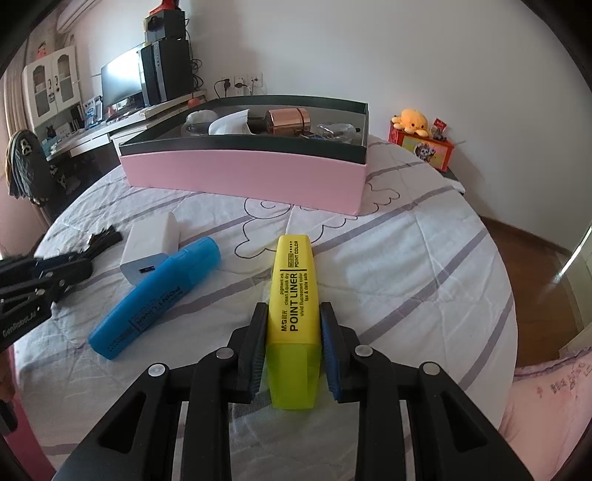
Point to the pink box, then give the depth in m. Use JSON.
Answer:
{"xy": [241, 174], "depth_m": 0.183}

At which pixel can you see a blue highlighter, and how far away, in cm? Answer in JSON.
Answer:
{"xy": [159, 292], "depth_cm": 11.2}

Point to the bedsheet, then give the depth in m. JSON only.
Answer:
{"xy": [407, 259], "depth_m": 0.143}

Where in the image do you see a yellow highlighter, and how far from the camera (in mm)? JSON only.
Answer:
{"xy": [294, 292], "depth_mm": 110}

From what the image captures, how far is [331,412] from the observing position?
0.270 feet

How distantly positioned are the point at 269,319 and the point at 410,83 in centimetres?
134.6

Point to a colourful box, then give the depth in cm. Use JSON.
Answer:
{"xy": [422, 141], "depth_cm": 88.2}

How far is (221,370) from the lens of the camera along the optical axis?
0.216 ft

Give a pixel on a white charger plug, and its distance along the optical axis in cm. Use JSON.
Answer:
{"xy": [152, 244], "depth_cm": 13.1}

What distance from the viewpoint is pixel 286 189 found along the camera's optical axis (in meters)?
0.181

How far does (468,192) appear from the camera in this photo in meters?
1.174

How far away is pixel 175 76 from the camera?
808 millimetres

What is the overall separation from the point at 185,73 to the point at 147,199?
48.90 inches

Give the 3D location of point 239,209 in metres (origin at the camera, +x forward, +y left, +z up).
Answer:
(0.187, 0.044, 0.038)

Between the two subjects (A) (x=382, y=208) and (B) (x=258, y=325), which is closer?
(B) (x=258, y=325)

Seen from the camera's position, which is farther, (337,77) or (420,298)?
(337,77)

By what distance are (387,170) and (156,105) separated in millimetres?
1170

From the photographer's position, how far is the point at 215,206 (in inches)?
7.52

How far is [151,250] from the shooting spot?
0.128 m

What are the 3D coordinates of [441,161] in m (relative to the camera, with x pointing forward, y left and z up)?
(0.923, -0.776, 0.479)

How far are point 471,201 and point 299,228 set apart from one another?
167.1cm

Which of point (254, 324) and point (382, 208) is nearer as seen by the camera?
point (254, 324)

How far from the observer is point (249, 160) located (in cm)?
17.0
